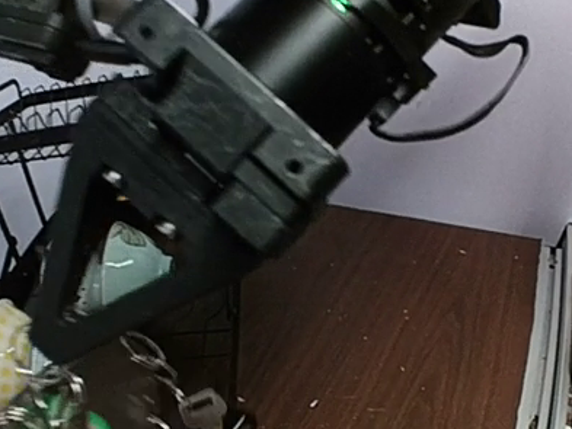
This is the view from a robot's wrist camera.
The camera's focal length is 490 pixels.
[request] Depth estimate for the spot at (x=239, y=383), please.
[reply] The depth is 45.6 cm.
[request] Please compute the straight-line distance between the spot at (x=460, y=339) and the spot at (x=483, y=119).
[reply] The distance is about 31.4 cm.
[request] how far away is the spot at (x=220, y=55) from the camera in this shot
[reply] The camera is 10.1 cm from the spot at (x=220, y=55).
